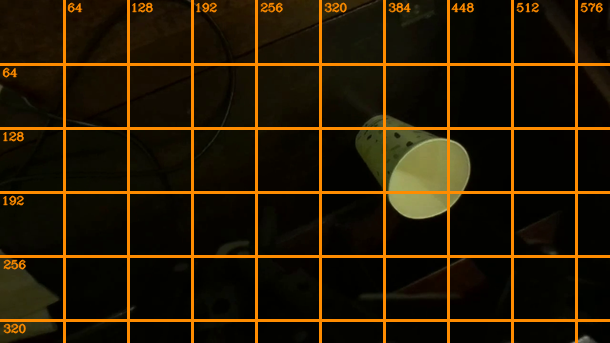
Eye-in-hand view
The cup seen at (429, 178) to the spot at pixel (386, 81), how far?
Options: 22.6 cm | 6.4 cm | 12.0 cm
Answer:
12.0 cm
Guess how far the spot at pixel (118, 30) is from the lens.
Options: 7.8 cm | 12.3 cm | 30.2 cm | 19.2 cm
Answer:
30.2 cm
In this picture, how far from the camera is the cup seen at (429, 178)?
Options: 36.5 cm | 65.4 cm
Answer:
36.5 cm
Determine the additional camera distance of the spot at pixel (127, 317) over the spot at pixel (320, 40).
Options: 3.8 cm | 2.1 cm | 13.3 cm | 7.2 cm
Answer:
7.2 cm
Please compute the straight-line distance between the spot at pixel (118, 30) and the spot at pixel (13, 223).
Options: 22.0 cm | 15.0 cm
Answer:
22.0 cm
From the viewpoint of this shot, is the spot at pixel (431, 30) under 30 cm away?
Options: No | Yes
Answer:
No
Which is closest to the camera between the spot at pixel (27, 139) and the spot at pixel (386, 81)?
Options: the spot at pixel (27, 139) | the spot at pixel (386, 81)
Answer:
the spot at pixel (27, 139)
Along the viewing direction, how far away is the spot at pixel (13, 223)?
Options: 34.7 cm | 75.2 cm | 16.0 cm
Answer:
34.7 cm
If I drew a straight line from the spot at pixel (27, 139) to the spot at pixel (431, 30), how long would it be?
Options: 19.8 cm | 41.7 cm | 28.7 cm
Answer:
41.7 cm
